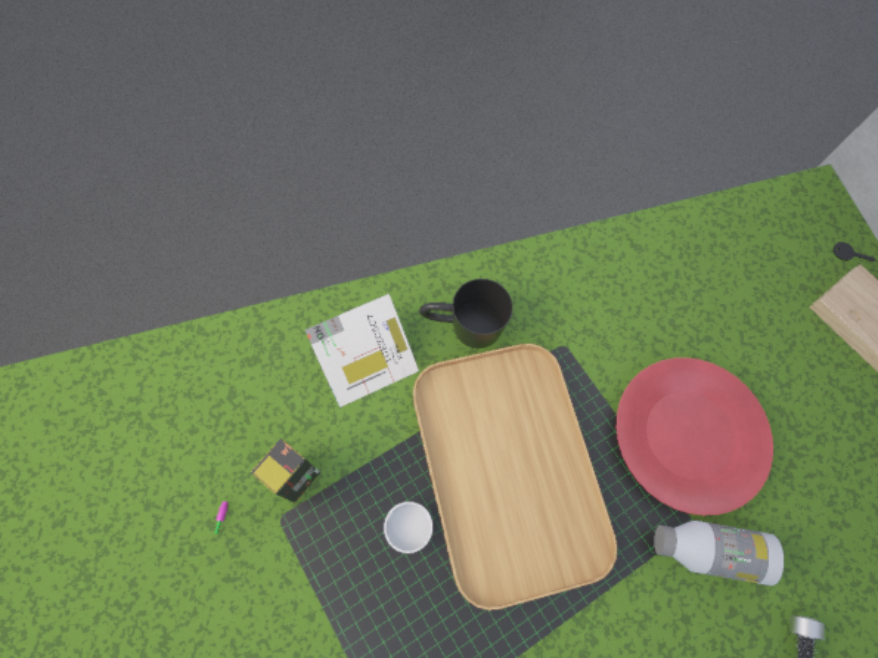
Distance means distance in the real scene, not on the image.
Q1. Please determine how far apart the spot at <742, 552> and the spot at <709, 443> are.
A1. 0.13 m

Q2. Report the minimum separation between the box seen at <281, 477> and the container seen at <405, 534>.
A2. 0.09 m

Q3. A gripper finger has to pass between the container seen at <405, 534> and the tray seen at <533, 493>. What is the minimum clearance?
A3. 0.01 m

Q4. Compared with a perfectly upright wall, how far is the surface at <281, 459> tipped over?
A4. 90 degrees

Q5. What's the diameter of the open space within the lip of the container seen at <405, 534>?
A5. 0.05 m

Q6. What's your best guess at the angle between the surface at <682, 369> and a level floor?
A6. 16 degrees

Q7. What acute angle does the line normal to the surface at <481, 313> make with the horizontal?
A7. 90 degrees

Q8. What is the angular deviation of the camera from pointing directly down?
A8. 21 degrees

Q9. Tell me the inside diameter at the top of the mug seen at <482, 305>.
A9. 0.07 m

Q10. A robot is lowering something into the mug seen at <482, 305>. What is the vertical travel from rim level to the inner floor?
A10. 0.06 m

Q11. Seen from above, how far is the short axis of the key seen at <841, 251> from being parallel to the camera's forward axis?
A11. 18 degrees

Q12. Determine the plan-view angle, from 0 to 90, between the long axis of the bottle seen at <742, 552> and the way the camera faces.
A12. 85 degrees

